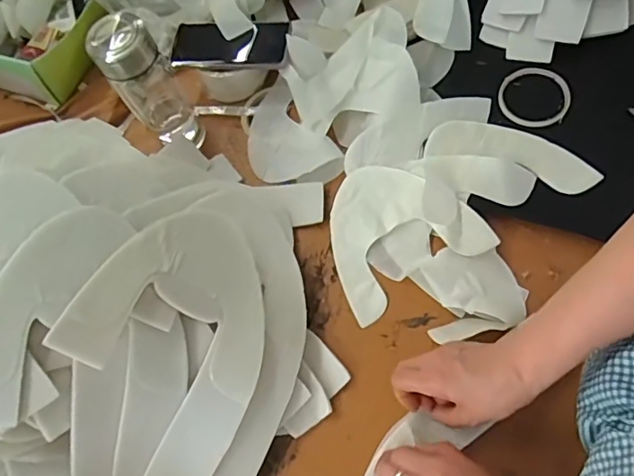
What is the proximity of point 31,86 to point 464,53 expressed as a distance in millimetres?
625

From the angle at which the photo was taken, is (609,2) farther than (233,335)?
Yes

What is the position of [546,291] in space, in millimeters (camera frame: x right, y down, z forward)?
(257, 60, 587)

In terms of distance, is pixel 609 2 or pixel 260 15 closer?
pixel 609 2

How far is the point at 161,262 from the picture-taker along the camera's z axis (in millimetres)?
508

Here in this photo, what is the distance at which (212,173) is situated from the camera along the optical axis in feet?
2.18

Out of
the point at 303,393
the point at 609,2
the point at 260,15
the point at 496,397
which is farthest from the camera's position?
the point at 260,15

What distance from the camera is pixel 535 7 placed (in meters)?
0.65

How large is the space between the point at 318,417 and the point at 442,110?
1.297 feet

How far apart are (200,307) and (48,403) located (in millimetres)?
155

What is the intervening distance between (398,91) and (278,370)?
36.5cm

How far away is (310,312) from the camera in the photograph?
2.020 feet

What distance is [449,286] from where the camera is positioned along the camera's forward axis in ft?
1.88

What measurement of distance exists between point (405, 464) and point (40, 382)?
13.02 inches

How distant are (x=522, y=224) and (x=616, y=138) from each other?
0.15m

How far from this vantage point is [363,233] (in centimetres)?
63.7

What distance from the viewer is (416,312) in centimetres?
59.7

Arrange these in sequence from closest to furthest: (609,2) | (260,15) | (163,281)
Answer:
(163,281), (609,2), (260,15)

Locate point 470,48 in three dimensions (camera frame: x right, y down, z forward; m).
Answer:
(0.203, -0.252, 0.695)

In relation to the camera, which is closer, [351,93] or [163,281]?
[163,281]

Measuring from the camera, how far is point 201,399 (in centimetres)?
50.5

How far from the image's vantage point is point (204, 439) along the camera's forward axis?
51.6 cm

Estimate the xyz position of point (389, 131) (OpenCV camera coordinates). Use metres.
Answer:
(0.090, -0.132, 0.651)
